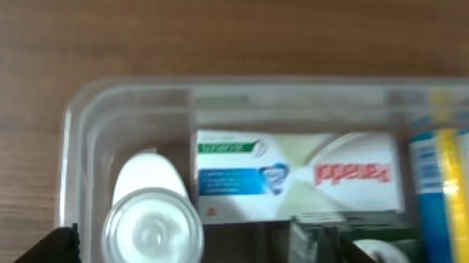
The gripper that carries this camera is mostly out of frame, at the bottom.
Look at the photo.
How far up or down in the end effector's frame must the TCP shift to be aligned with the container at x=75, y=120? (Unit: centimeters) down by 2.2
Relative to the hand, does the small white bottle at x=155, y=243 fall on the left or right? left
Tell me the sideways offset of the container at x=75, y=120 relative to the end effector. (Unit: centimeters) left by 5.0
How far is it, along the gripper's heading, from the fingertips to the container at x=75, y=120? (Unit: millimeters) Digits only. 91
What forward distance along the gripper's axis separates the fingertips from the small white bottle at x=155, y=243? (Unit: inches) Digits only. 1.2
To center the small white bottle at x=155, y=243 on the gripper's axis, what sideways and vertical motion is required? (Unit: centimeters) left by 1.3; down by 2.9
